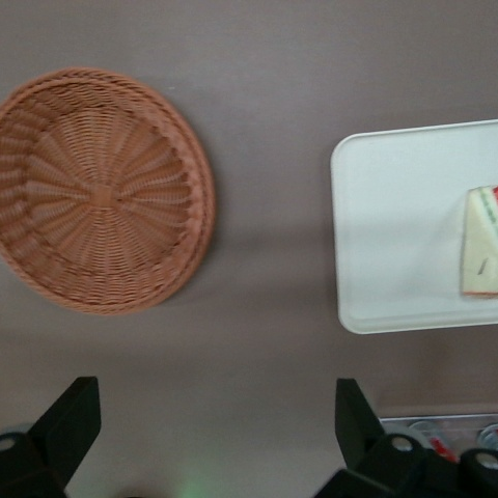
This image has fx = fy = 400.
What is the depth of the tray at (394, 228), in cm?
53.1
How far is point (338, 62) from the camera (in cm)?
47.5
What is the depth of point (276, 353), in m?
0.579
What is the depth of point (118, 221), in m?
0.525
